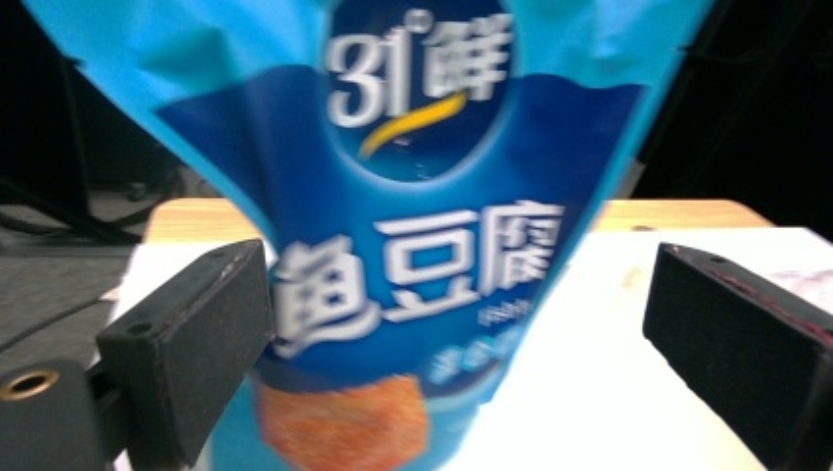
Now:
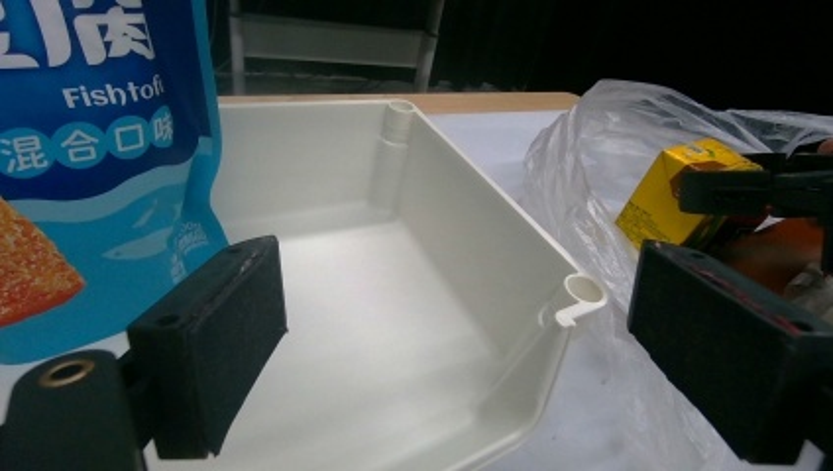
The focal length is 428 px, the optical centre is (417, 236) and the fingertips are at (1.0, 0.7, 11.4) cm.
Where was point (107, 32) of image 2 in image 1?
[519, 263]
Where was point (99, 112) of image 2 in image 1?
[497, 325]
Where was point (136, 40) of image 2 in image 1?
[536, 267]
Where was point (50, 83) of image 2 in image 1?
[477, 308]
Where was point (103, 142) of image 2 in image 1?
[493, 349]
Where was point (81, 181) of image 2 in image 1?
[465, 380]
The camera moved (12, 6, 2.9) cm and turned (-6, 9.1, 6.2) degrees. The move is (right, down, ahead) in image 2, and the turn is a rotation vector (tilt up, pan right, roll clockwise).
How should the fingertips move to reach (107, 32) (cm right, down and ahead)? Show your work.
Same point in image 1: (519, 263)
Lens distortion: small
Corrected for the turn = (519, 263) rotated by (6, -9.1, -6.2) degrees = (449, 211)
Shift in x = 449 - 107 = 342 px
Pixels from centre = 449 - 417 = 32 px
Depth = (focal length * move right - pixels from centre * move ahead) / shift = (428 * 12 - 32 * 2.9) / 342 = (5136 - 92.8) / 342 = 5043.2 / 342 = 14.7 cm
Right of the camera ≈ -10.8 cm
Down from the camera ≈ -7.2 cm
Offset = (right, down, depth) - fingertips = (-10.8, -7.2, 14.7) - (1.0, 0.7, 11.4) = (-11.8, -7.9, 3.3) cm
If I closed now, would that point be between the fingertips? no
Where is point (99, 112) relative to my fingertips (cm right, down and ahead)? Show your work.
Same point in image 1: (497, 325)
Lens distortion: small
Corrected for the turn = (497, 325) rotated by (6, -9.1, -6.2) degrees = (434, 273)
Shift in x = 434 - 99 = 335 px
Pixels from centre = 434 - 417 = 17 px
Depth = (focal length * move right - pixels from centre * move ahead) / shift = (428 * 12 - 17 * 2.9) / 335 = (5136 - 49.3) / 335 = 5086.7 / 335 = 15.2 cm
Right of the camera = (x - centre x) * depth / focal length = (99 - 417) * 15.2 / 428 = -11.3 cm
Down from the camera = (y - centre y) * depth / focal length = (112 - 236) * 15.2 / 428 = -4.4 cm
Offset = (right, down, depth) - fingertips = (-11.3, -4.4, 15.2) - (1.0, 0.7, 11.4) = (-12.3, -5.1, 3.8) cm
If I closed now, would that point be between the fingertips? no
